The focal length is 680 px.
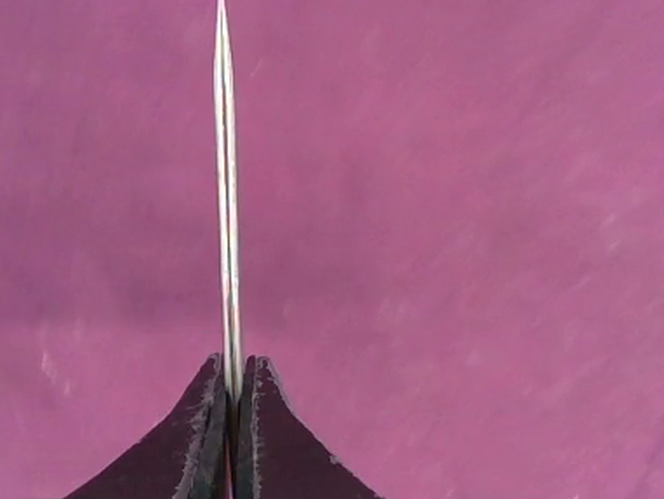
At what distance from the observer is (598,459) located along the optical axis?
0.208 meters

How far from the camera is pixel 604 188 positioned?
0.548ft

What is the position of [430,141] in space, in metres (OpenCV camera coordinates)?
(0.022, -0.025, 0.157)

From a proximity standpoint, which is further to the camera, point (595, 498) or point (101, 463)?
point (595, 498)

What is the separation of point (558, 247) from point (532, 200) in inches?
0.61

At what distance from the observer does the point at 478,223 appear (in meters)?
0.168

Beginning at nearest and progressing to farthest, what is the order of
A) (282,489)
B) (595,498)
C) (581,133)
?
(282,489)
(581,133)
(595,498)

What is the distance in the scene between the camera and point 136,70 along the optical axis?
0.142 m

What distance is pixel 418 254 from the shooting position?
17.0 centimetres

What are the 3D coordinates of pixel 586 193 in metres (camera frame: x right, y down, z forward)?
(0.061, -0.013, 0.167)

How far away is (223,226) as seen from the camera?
0.520 feet

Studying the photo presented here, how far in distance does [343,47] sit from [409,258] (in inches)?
2.13

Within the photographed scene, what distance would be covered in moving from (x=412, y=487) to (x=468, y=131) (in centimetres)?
11.0

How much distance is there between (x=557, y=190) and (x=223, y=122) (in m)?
0.081

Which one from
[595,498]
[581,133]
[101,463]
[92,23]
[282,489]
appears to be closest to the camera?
[282,489]

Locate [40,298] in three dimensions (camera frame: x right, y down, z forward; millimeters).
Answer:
(-73, 12, 164)

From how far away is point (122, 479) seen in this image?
82mm

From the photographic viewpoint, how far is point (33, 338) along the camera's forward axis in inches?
6.65

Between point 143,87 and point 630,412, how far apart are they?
16.1cm

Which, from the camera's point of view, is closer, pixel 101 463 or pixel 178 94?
pixel 178 94

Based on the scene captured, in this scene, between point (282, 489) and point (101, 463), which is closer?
point (282, 489)

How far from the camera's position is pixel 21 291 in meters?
0.163

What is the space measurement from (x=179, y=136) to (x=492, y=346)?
9.9 centimetres
